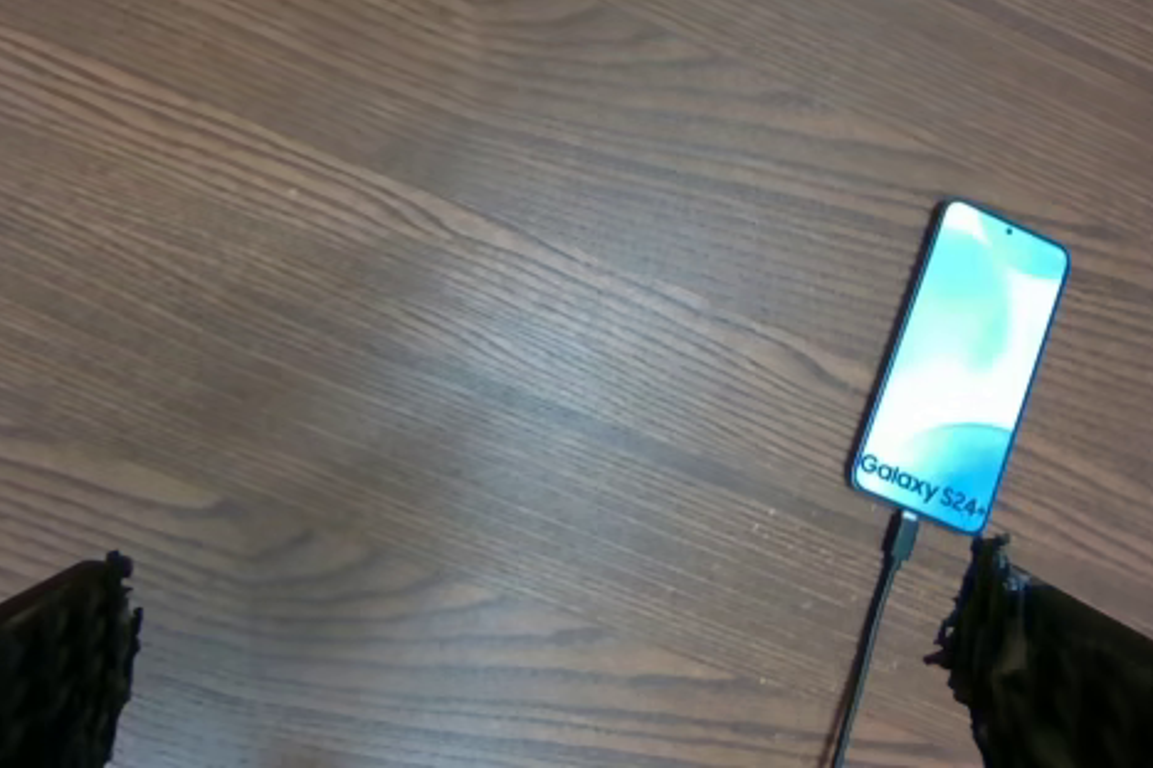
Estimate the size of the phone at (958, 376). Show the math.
Actual size ≈ 15.5 cm
Opposite edges: (913, 510), (1011, 222)
Size in the image = √((1011 − 913)² + (510 − 222)²) = 304 px
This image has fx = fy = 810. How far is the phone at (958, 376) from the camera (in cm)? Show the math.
Distance from the camera = focal length × actual size ÷ size in the image = 810 × 15.5 ÷ 304 = 41.3 cm
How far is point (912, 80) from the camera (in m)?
0.42
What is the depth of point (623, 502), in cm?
37.9
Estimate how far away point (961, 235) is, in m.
0.40
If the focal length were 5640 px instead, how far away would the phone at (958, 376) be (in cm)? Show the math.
Distance from the camera = focal length × actual size ÷ size in the image = 5640 × 15.5 ÷ 304 = 287.6 cm
